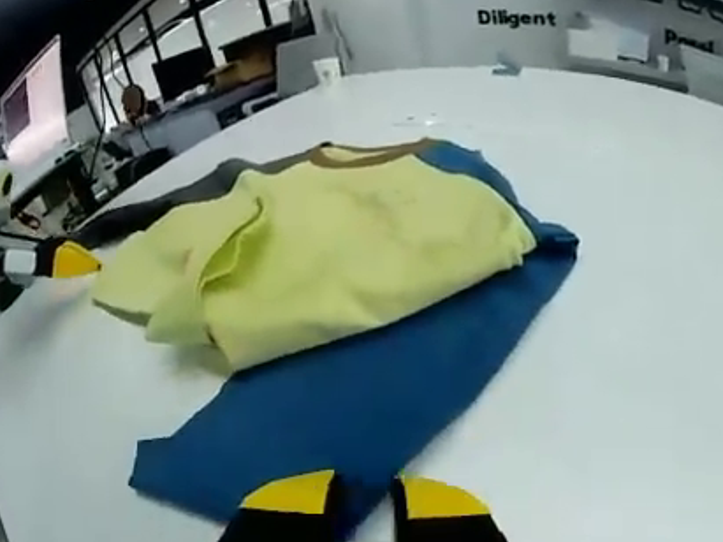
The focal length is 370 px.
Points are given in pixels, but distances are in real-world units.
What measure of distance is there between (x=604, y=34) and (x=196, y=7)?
424.9cm

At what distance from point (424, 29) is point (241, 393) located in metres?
2.73

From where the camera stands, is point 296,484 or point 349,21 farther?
point 349,21

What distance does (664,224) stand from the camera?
203mm

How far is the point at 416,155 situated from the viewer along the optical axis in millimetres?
343

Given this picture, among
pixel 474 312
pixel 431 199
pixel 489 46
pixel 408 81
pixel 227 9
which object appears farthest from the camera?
pixel 227 9

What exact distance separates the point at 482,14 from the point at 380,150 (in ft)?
8.06

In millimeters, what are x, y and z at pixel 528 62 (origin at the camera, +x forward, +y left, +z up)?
(2072, -1131, 1451)

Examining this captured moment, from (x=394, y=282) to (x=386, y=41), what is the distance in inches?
100.70

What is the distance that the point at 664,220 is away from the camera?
0.677ft

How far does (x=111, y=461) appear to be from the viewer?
0.455 feet

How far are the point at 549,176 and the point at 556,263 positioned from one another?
0.13 meters

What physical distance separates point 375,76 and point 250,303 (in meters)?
0.94

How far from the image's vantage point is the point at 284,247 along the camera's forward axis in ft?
0.83

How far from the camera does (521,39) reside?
1991 millimetres

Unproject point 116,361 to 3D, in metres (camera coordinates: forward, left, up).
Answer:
(0.201, 0.161, -0.056)

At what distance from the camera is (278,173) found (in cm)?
38.6

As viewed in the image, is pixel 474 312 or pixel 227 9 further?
pixel 227 9

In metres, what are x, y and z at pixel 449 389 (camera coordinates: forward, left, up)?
(0.142, -0.036, -0.048)

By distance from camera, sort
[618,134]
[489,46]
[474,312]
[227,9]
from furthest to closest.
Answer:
[227,9] > [489,46] > [618,134] > [474,312]

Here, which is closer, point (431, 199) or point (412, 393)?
point (412, 393)

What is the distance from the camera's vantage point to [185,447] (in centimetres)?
13.9

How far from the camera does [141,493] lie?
0.12m
